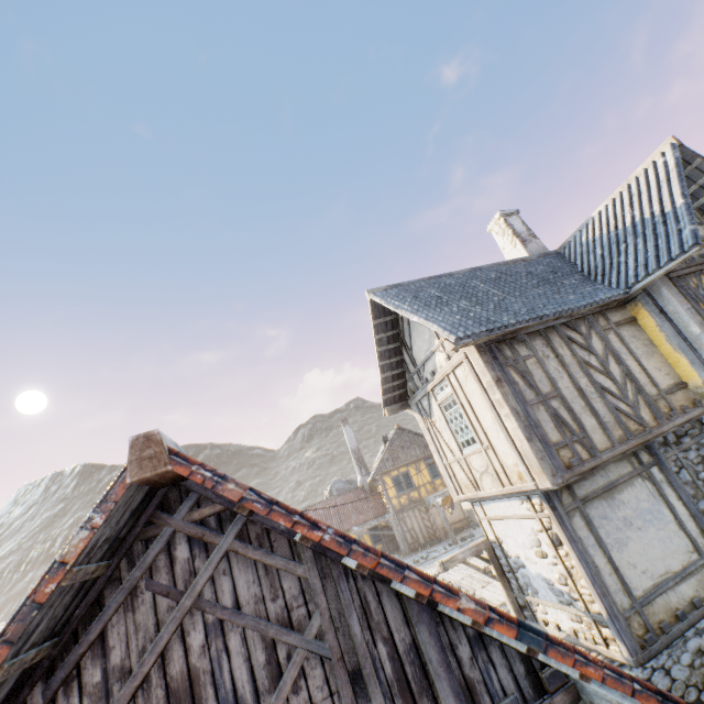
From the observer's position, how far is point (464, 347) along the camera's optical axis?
7.10 m

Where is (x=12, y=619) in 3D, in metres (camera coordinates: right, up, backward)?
(-1.99, -1.57, -2.07)

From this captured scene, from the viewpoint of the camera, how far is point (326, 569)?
9.93 ft

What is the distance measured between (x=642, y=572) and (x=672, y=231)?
6.96 m

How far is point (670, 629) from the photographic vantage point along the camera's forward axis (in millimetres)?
6141

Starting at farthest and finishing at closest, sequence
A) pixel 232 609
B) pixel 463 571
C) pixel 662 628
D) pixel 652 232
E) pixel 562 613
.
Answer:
pixel 463 571 → pixel 652 232 → pixel 562 613 → pixel 662 628 → pixel 232 609

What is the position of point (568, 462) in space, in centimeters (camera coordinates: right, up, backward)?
(405, -207, -659)

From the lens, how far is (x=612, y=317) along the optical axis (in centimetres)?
851

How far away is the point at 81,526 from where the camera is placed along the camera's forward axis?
2.32 m

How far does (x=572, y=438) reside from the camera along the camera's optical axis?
6.81 meters

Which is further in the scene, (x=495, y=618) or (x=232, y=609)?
(x=232, y=609)

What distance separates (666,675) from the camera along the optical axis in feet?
18.6

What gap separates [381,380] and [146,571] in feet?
27.5

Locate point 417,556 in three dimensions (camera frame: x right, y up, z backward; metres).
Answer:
(4.54, -14.14, -24.39)

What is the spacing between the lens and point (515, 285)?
386 inches

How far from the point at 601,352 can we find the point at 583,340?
46 cm

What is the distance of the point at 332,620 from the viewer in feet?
9.39

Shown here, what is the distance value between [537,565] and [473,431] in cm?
307

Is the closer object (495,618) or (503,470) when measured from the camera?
(495,618)

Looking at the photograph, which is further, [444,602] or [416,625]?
[416,625]

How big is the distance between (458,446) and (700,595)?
4958 millimetres

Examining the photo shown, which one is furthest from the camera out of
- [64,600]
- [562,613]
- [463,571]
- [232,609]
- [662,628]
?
[463,571]

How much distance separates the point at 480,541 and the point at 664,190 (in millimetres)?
9561
